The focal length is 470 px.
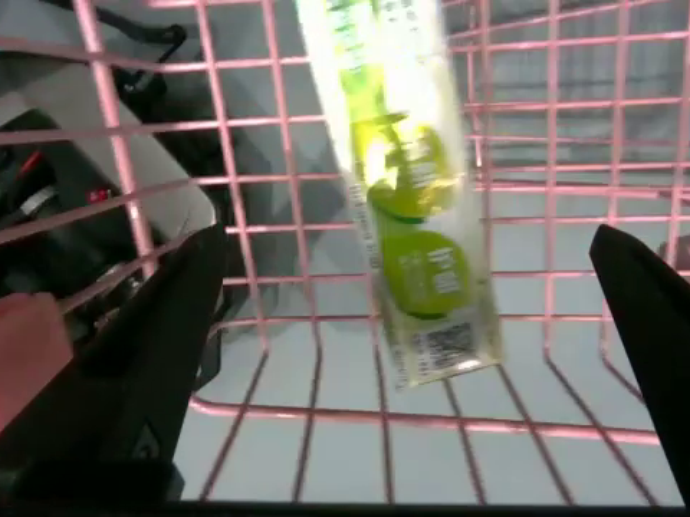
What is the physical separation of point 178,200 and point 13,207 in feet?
0.919

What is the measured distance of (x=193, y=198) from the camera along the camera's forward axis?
0.608 metres

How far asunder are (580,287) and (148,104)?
72.4 centimetres

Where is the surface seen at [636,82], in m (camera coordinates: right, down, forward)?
(0.430, -0.260, 0.670)

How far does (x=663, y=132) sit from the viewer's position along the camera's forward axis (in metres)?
0.671

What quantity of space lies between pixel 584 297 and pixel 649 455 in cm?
33.6

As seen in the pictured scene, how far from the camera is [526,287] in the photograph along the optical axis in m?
0.794

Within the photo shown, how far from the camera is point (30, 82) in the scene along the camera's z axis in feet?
1.985

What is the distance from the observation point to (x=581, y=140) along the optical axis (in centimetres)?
68.3

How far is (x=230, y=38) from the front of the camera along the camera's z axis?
77.1 cm

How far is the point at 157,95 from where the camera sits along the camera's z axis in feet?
2.145

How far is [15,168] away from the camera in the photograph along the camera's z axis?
2.243 feet

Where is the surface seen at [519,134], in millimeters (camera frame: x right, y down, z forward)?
(265, -188, 702)

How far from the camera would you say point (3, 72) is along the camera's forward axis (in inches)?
24.23

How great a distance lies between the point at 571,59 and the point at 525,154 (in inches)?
5.94

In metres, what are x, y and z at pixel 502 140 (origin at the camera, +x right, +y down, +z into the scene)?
(0.234, -0.176, 0.690)
